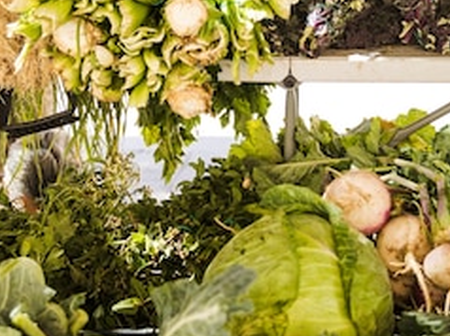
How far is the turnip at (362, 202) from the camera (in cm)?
228.1
